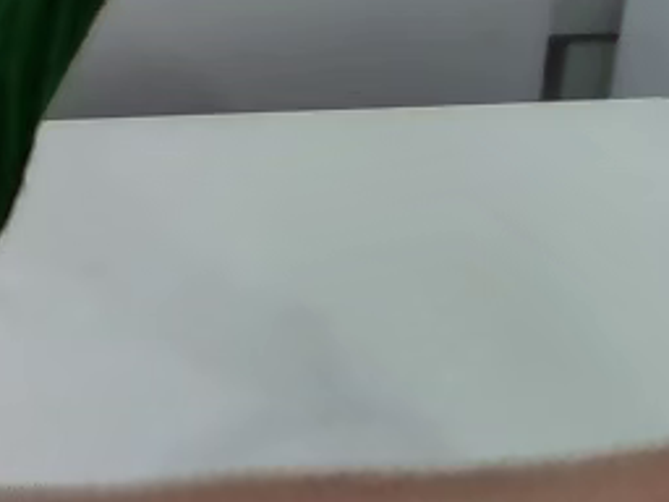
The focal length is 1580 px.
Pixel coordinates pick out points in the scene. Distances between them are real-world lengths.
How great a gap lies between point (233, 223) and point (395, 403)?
0.136 meters

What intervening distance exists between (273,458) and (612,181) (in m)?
0.247

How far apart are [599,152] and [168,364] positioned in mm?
252

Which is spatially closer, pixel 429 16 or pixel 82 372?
pixel 82 372

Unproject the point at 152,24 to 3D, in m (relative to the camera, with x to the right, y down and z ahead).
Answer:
(-0.088, -0.109, 0.762)

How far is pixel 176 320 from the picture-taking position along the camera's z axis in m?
0.568

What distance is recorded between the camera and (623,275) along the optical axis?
0.611m

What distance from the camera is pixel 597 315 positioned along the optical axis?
58.4 centimetres

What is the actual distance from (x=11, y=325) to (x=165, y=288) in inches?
2.33

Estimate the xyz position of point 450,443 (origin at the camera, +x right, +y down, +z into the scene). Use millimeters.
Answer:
(38, 62, 512)

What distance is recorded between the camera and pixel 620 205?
663 millimetres

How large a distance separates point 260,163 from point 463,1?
0.602ft

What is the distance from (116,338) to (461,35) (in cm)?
32.8

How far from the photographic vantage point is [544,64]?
2.810 feet

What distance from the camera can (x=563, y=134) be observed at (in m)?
0.719

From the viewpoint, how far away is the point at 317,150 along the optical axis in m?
0.694

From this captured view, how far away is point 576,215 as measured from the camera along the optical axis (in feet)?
2.139

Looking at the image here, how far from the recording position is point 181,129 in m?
0.709

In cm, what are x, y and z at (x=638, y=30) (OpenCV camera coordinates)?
(15.7, -11.4, 82.0)
